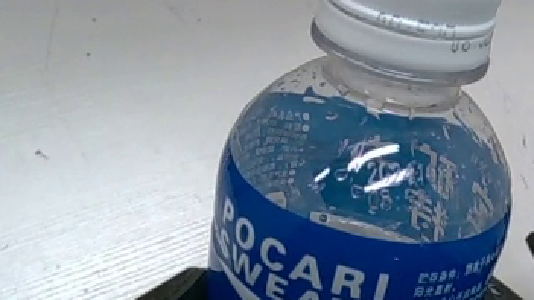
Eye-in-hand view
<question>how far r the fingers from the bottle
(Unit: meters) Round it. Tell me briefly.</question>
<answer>approx 0.05 m</answer>
